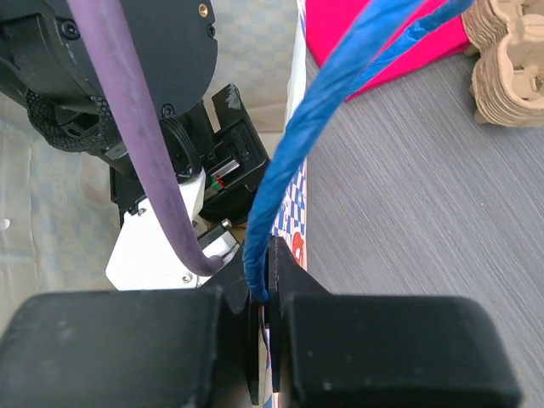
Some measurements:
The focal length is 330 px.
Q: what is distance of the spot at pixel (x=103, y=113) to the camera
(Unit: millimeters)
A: Around 130 millimeters.
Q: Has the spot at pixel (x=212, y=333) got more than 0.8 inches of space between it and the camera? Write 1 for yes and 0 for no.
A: 1
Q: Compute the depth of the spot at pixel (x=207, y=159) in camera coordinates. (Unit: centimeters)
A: Around 21.7 centimeters.
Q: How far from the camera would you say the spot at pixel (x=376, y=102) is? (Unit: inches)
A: Around 18.4 inches.
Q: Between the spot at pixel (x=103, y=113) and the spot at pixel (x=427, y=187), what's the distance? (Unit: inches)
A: Around 16.7 inches.
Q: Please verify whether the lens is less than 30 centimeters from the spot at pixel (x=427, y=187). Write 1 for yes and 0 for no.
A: 0
